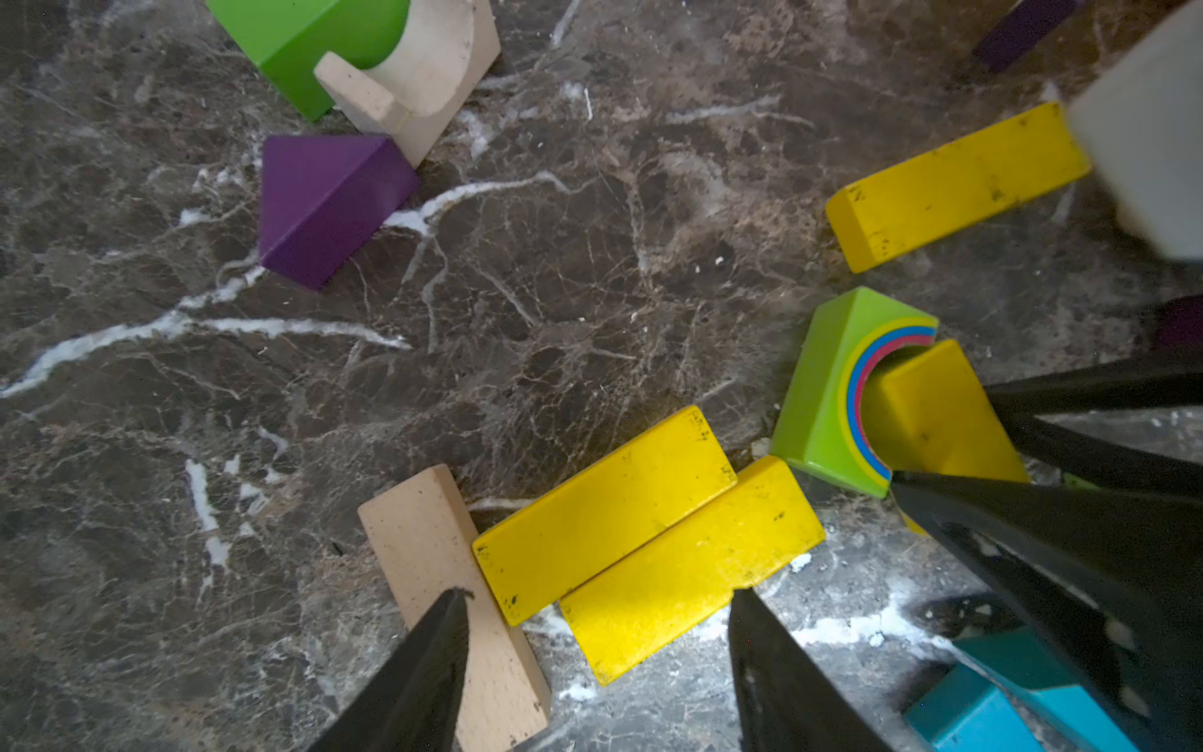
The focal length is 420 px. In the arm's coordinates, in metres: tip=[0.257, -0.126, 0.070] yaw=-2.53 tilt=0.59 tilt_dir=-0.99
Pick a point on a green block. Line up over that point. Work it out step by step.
Green block: at (305, 46)
Going straight down, the gripper lands at: (594, 552)
Gap right in the picture ≈ -0.100 m
Gap up in the picture ≈ 0.162 m
Picture right, in the arm's axes = (cos(yaw), sin(yaw)) = (cos(-2.53), sin(-2.53)) = (-0.819, -0.574)
Picture up, in the arm's axes = (-sin(yaw), cos(yaw)) = (0.574, -0.819)
Move = gap right × picture right + gap up × picture up = -0.100 × (-0.819, -0.574) + 0.162 × (0.574, -0.819) = (0.175, -0.075) m
New position = tip + move = (0.257, -0.126) + (0.175, -0.075) = (0.432, -0.201) m
Length of the move = √(0.175² + (-0.075)²) = 0.190 m
Lined up already (within 0.02 m)? 0.190 ≥ 0.02, so no
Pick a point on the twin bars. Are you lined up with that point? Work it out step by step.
Twin bars: at (606, 516)
Going straight down, the gripper lands at: (594, 552)
Gap right in the picture ≈ 0.004 m
Gap up in the picture ≈ 0.011 m
Picture right, in the arm's axes = (cos(yaw), sin(yaw)) = (cos(-2.53), sin(-2.53)) = (-0.819, -0.574)
Picture up, in the arm's axes = (-sin(yaw), cos(yaw)) = (0.574, -0.819)
Move = gap right × picture right + gap up × picture up = 0.004 × (-0.819, -0.574) + 0.011 × (0.574, -0.819) = (0.003, -0.011) m
New position = tip + move = (0.257, -0.126) + (0.003, -0.011) = (0.260, -0.137) m
Length of the move = √(0.003² + (-0.011)²) = 0.011 m
Lined up (within 0.02 m)? 0.011 < 0.02, so yes
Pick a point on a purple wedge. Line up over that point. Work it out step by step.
Purple wedge: at (326, 209)
Going straight down, the gripper lands at: (594, 552)
Gap right in the picture ≈ -0.089 m
Gap up in the picture ≈ 0.106 m
Picture right, in the arm's axes = (cos(yaw), sin(yaw)) = (cos(-2.53), sin(-2.53)) = (-0.819, -0.574)
Picture up, in the arm's axes = (-sin(yaw), cos(yaw)) = (0.574, -0.819)
Move = gap right × picture right + gap up × picture up = -0.089 × (-0.819, -0.574) + 0.106 × (0.574, -0.819) = (0.134, -0.036) m
New position = tip + move = (0.257, -0.126) + (0.134, -0.036) = (0.391, -0.162) m
Length of the move = √(0.134² + (-0.036)²) = 0.139 m
Lined up already (within 0.02 m)? 0.139 ≥ 0.02, so no
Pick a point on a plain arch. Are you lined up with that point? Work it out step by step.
Plain arch: at (417, 70)
Going straight down, the gripper lands at: (594, 552)
Gap right in the picture ≈ -0.067 m
Gap up in the picture ≈ 0.166 m
Picture right, in the arm's axes = (cos(yaw), sin(yaw)) = (cos(-2.53), sin(-2.53)) = (-0.819, -0.574)
Picture up, in the arm's axes = (-sin(yaw), cos(yaw)) = (0.574, -0.819)
Move = gap right × picture right + gap up × picture up = -0.067 × (-0.819, -0.574) + 0.166 × (0.574, -0.819) = (0.150, -0.097) m
New position = tip + move = (0.257, -0.126) + (0.150, -0.097) = (0.407, -0.223) m
Length of the move = √(0.150² + (-0.097)²) = 0.179 m
Lined up (within 0.02 m)? 0.179 ≥ 0.02, so no
